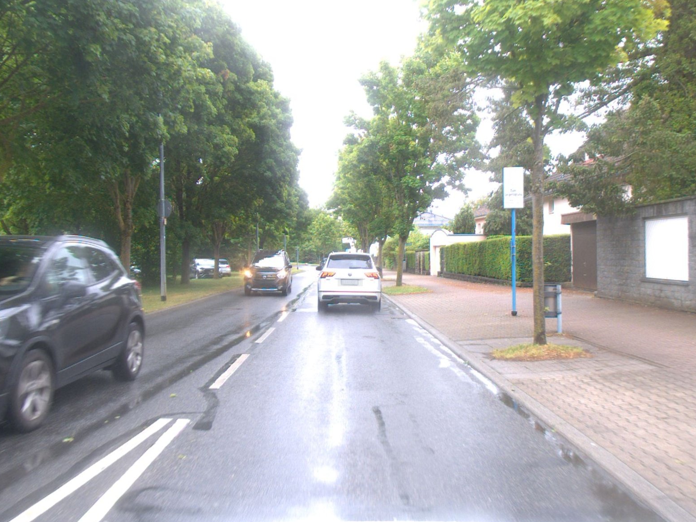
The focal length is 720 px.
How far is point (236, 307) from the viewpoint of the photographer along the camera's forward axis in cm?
2141

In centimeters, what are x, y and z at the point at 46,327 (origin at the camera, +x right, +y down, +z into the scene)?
(-271, 57, 655)

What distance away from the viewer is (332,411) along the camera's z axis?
23.4ft

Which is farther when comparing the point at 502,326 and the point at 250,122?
the point at 250,122

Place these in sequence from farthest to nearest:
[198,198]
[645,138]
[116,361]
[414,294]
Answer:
[198,198]
[414,294]
[645,138]
[116,361]

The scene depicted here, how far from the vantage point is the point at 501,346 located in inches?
460

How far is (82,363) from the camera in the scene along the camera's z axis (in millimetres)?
7022

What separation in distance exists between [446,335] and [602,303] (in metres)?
6.45

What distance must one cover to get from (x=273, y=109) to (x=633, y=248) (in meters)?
20.6

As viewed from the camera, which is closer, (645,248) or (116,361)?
(116,361)

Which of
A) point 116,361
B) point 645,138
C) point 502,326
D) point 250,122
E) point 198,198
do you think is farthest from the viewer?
point 198,198

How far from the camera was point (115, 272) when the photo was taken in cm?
843

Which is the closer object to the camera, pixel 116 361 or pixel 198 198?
pixel 116 361

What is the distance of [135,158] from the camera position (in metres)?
22.9

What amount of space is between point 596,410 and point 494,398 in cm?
120

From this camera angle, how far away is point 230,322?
54.1 ft

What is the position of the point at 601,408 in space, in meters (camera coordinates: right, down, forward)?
(2.49, 1.38, 7.07)

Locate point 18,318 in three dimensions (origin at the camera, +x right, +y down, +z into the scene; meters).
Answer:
(-2.84, 0.47, 6.27)

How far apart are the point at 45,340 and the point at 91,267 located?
204cm

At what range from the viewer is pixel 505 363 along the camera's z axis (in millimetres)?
10171

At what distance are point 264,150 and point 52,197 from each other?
36.2ft

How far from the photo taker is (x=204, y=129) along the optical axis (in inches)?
1055

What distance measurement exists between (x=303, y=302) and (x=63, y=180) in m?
8.38
